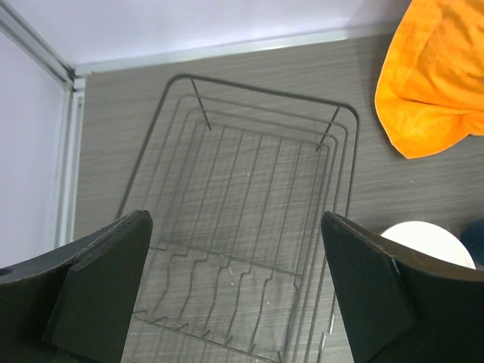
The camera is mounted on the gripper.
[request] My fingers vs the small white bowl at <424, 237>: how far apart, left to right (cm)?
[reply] Laterally, the small white bowl at <424, 237> lies away from the gripper tips by 23.0 centimeters right.
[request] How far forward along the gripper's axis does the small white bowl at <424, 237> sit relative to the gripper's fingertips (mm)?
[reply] In the gripper's forward direction, the gap from the tips to the small white bowl at <424, 237> measures 98 millimeters.
